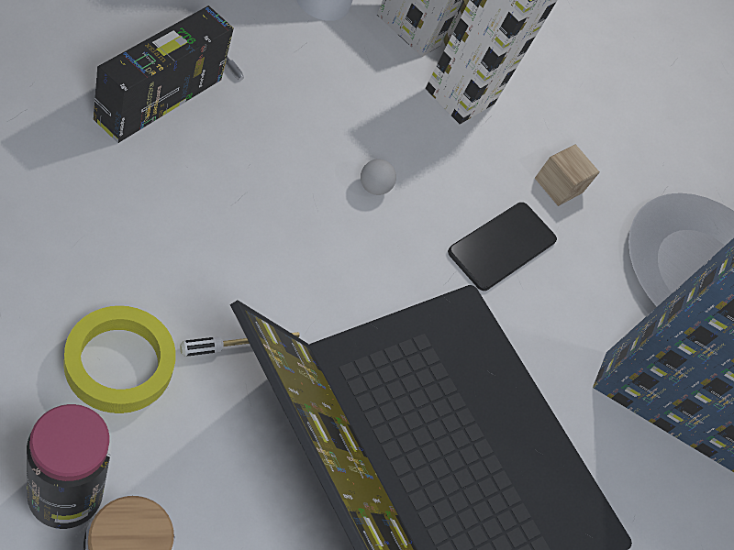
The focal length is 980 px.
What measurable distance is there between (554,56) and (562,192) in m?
0.266

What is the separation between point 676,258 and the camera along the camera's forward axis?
1.257 m

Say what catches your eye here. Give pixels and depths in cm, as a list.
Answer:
- box (161,73): 106.5 cm
- block (566,174): 121.4 cm
- laptop (434,433): 102.0 cm

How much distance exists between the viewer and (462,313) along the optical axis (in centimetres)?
110.8

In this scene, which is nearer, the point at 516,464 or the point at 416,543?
the point at 416,543

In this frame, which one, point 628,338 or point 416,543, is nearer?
point 416,543

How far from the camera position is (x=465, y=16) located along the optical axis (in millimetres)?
1173

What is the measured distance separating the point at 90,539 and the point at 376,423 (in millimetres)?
335

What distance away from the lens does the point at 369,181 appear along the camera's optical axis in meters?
1.144

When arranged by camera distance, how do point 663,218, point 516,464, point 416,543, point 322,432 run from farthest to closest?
1. point 663,218
2. point 516,464
3. point 416,543
4. point 322,432

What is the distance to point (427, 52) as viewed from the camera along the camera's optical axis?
4.320 feet

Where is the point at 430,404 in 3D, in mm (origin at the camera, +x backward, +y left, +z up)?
(-1037, -68, -138)

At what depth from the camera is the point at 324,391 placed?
0.961 meters

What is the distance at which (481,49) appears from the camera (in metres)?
1.180

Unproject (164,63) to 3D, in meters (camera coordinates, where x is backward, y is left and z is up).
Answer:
(-1.065, 0.221, 0.231)

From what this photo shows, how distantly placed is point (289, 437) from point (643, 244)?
54.1 centimetres

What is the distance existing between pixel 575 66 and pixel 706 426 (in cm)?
56.9

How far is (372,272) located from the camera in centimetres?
111.6
